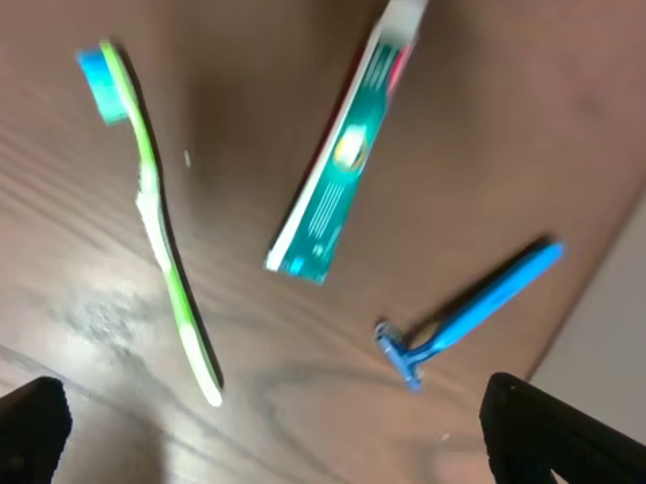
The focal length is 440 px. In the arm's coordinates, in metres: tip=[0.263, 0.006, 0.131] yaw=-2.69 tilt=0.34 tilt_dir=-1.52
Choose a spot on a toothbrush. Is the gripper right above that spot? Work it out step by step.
Toothbrush: pixel (101, 61)
Going straight down, the gripper lands at: (225, 271)
Offset right in the image ≈ -0.057 m
Offset up in the image ≈ 0.101 m
Image right, in the arm's axes = (cos(yaw), sin(yaw)) = (cos(-2.69), sin(-2.69)) = (-0.900, -0.436)
Image up, in the arm's axes = (-sin(yaw), cos(yaw)) = (0.436, -0.900)
Move = offset right × image right + offset up × image up = -0.057 × (-0.900, -0.436) + 0.101 × (0.436, -0.900) = (0.095, -0.066) m
New position = tip + move = (0.263, 0.006) + (0.095, -0.066) = (0.358, -0.060) m
Distance to move = √(0.095² + (-0.066)²) = 0.116 m
Lined up (within 0.02 m)? 0.116 ≥ 0.02, so no
